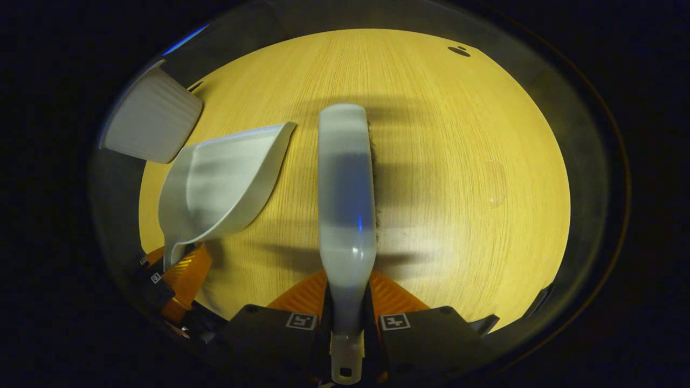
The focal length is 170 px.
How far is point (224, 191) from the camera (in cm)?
16.9
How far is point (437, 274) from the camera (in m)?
0.13
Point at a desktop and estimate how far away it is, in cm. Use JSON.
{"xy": [459, 161], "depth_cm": 13.6}
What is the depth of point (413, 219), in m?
0.14
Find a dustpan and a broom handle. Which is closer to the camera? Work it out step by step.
Dustpan: at (220, 180), depth ≈ 17.1 cm
Broom handle: at (345, 194), depth ≈ 10.9 cm
Comparison: 10.9 < 17.1
Answer: broom handle
